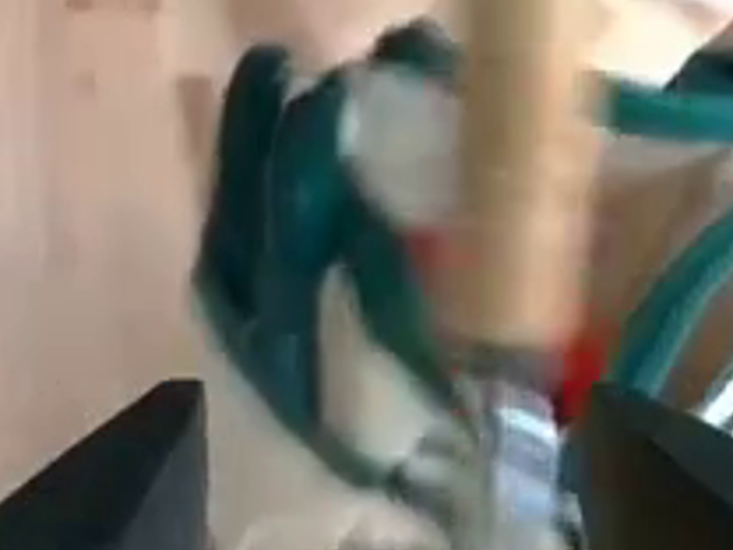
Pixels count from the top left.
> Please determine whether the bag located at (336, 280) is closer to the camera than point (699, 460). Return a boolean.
False
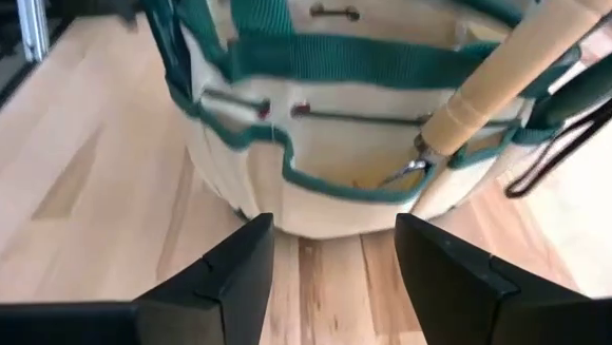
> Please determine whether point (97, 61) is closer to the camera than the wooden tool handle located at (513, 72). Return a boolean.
False
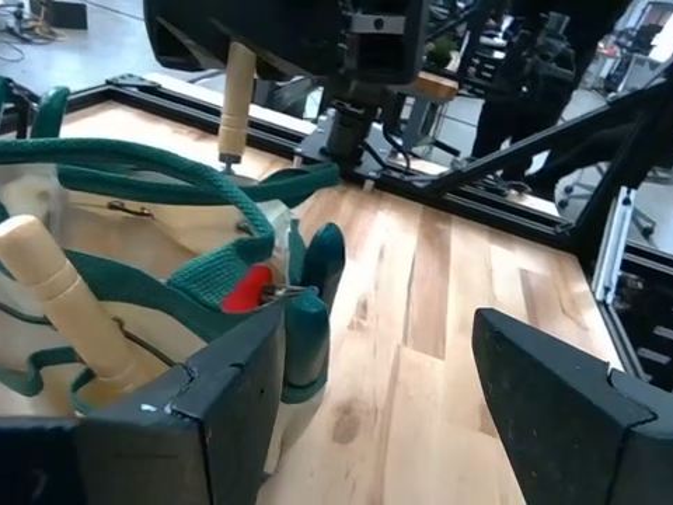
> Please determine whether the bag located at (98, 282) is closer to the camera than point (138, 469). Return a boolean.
False
